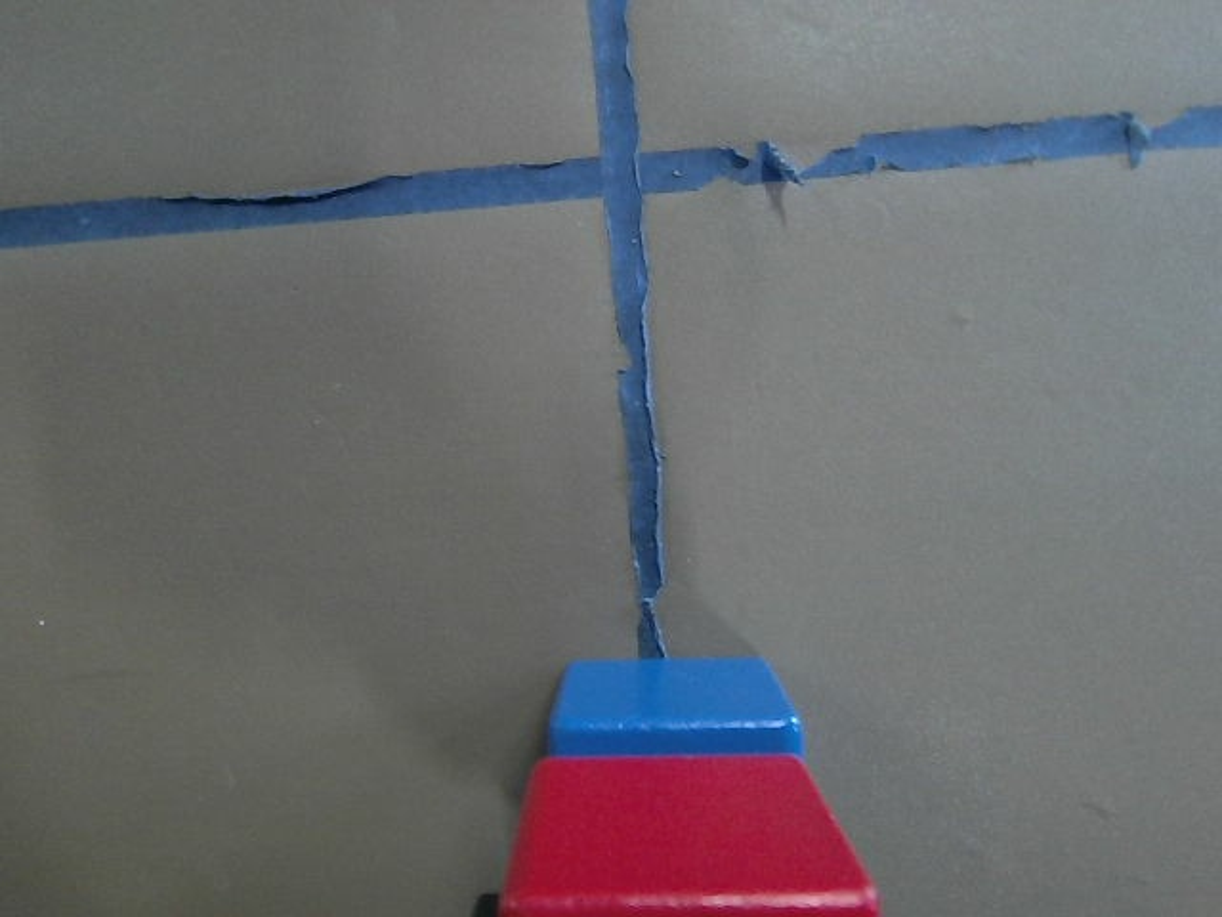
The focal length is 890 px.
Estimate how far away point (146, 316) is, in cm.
22.2
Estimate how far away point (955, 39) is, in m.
0.216
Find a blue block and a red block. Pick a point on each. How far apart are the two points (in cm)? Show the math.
Blue block: at (634, 705), depth ≈ 18.2 cm
Red block: at (732, 835), depth ≈ 13.8 cm
Offset across the image ≈ 1.6 cm
Depth offset = 18.2 - 13.8 = 4.4 cm
Straight-line distance = sqrt(offset across the image^2 + depth offset^2) = sqrt(1.6^2 + 4.4^2) = 4.7 cm
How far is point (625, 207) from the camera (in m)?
0.219
